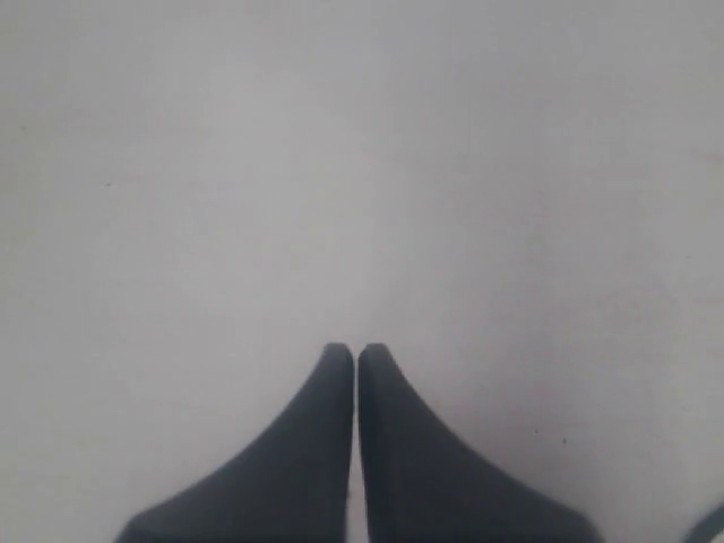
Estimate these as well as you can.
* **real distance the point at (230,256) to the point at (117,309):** 6.7 centimetres
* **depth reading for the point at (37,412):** 28.9 centimetres
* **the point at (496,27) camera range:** 31.8 centimetres
